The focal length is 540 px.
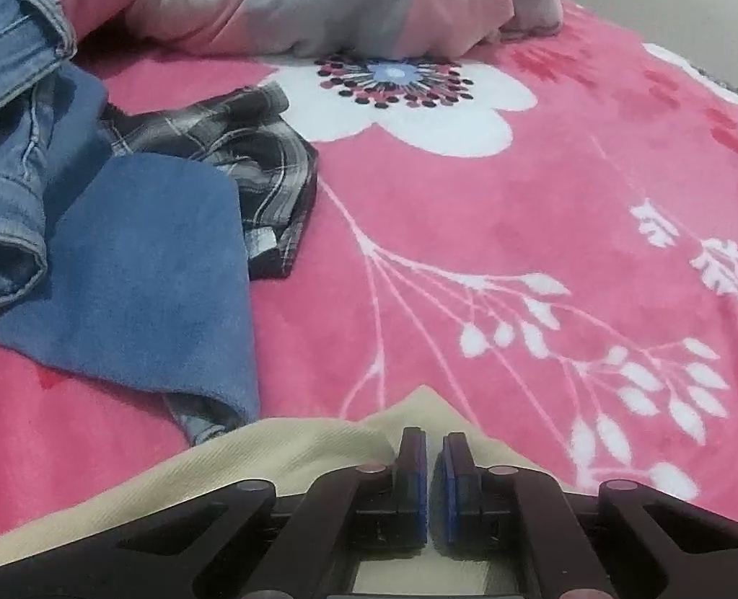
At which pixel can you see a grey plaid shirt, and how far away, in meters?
(252,151), 0.300 meters

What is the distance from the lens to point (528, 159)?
1.119 ft

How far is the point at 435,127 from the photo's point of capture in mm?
358

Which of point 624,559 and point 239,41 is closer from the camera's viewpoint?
point 624,559

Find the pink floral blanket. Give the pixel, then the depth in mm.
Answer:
[642, 194], 329 mm

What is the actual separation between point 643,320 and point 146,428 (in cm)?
21.9

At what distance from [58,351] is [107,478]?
0.060 m

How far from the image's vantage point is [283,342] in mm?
210

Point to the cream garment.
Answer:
(296, 446)

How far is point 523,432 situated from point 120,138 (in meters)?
0.272

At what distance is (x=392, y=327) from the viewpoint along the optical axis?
0.222 m

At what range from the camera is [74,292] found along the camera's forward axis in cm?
20.6

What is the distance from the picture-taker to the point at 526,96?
0.430 meters

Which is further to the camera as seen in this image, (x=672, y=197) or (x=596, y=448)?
(x=672, y=197)

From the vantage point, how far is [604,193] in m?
0.322

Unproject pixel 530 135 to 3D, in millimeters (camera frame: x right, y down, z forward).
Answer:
(116, -121, 371)

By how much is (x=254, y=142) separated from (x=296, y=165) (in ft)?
0.110

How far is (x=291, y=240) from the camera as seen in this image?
249mm

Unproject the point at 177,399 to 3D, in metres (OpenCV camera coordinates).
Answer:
(-0.067, 0.034, 0.177)

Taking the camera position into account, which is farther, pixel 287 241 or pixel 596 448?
pixel 287 241

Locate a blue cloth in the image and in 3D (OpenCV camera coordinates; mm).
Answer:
(151, 259), at (-94, -18, 220)
